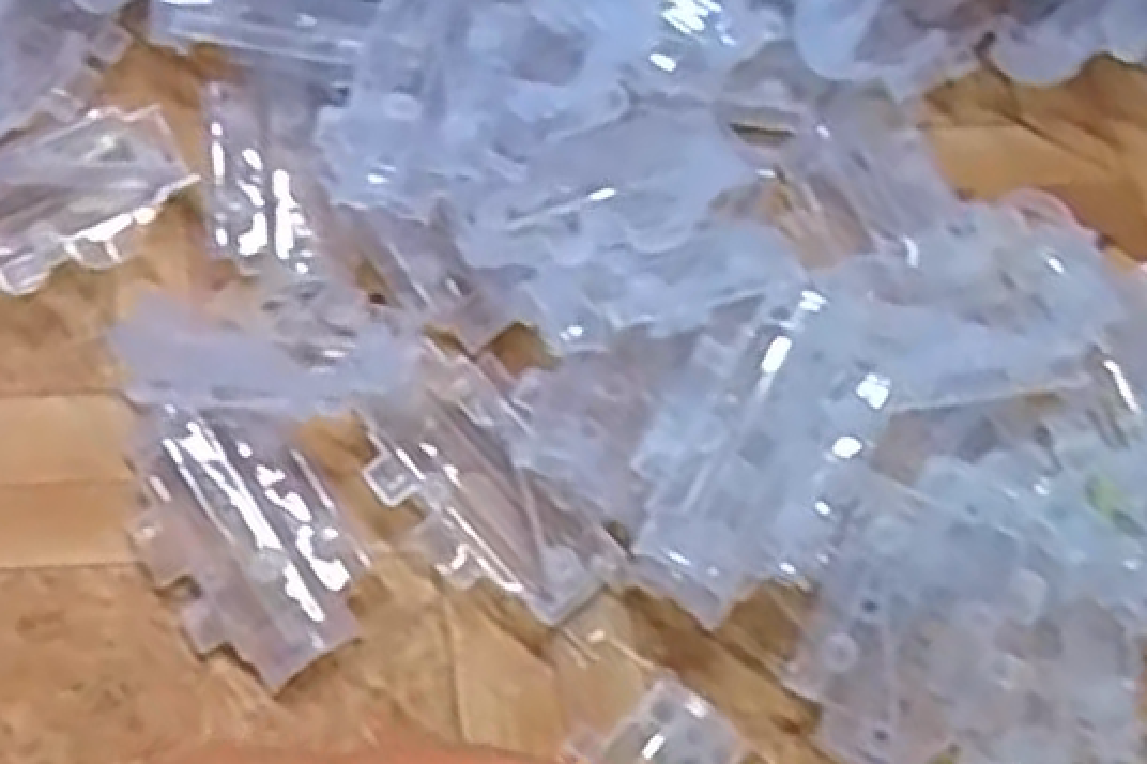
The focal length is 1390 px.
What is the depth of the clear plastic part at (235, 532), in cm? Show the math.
Edges: (141, 409), (301, 672)
Actual size ≈ 6.9 cm
Size in pixels = sqrt((301 - 141)^2 + (672 - 409)^2) = 308 px
Depth = focal length * actual size / size in pixels = 1390 * 6.9 / 308 = 31.1 cm
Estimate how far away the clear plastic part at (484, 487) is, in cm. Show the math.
Edges: (383, 395), (566, 621)
Actual size ≈ 6.7 cm
Size in pixels = sqrt((566 - 383)^2 + (621 - 395)^2) = 291 px
Depth = focal length * actual size / size in pixels = 1390 * 6.7 / 291 = 32.0 cm
